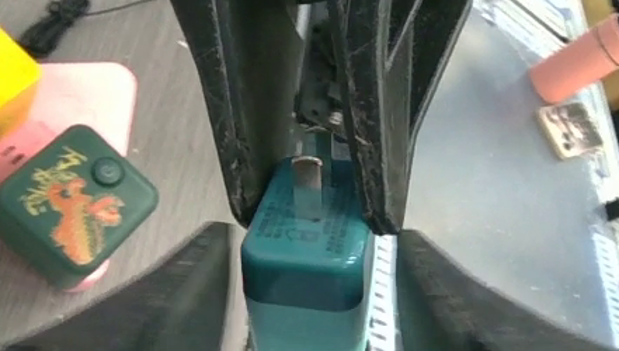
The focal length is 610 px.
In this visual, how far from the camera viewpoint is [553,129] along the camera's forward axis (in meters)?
0.800

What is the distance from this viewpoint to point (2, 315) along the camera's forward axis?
12.67 inches

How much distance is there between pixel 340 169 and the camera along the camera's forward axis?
0.486 feet

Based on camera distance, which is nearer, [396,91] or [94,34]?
[396,91]

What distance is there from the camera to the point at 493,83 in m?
0.774

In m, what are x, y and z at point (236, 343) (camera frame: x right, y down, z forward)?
(-0.047, 0.109, 0.399)

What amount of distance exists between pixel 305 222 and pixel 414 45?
61 mm

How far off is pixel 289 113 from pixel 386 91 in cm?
4.1

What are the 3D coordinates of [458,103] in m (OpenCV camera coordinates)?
(0.173, -0.084, 0.697)

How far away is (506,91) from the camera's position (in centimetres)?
78.6

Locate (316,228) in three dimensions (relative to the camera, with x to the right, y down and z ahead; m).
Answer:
(0.002, 0.011, 0.130)

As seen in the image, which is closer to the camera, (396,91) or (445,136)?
(396,91)

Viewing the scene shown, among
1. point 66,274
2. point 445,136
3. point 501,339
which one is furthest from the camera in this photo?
point 445,136

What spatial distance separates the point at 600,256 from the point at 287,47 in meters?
0.701

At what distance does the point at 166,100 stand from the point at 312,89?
0.144 m

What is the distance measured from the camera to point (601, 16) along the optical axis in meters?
1.378

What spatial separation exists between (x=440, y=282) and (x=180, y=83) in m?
0.391

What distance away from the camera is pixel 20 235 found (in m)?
0.277

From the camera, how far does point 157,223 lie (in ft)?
1.312

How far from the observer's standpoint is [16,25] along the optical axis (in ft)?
1.306

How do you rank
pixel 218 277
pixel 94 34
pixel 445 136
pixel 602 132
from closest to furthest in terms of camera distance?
pixel 218 277, pixel 94 34, pixel 445 136, pixel 602 132

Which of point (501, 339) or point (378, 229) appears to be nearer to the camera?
point (501, 339)
